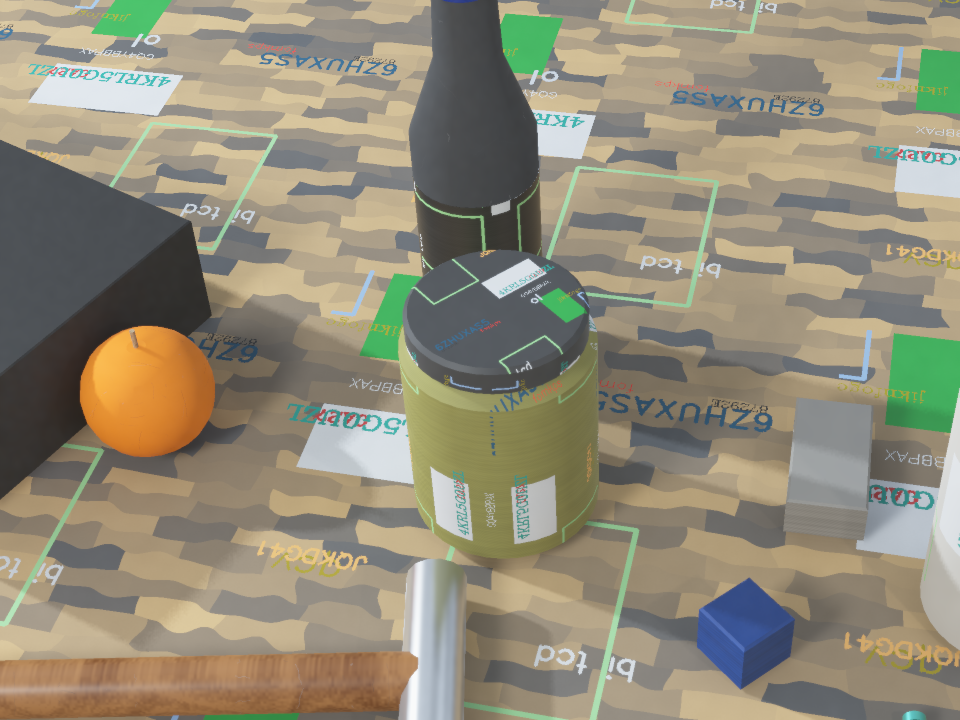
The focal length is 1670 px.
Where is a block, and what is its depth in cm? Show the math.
Position in the image: (829, 469)
Edge pixels: (790, 465), (869, 473)
Span in the image = √((869 − 790)² + (473 − 465)²) = 79 px
Physical span ≈ 3.5 cm
Depth = focal length × physical span ÷ span in the image = 1670 × 3.5 ÷ 79 = 74.0 cm
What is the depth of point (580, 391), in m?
0.709
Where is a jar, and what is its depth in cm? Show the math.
Position in the image: (501, 402)
Edge pixels: (496, 250), (500, 558)
Span in the image = √((500 − 496)² + (558 − 250)²) = 308 px
Physical span ≈ 13.9 cm
Depth = focal length × physical span ÷ span in the image = 1670 × 13.9 ÷ 308 = 75.4 cm
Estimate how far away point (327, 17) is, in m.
1.112
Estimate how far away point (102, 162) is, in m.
1.006
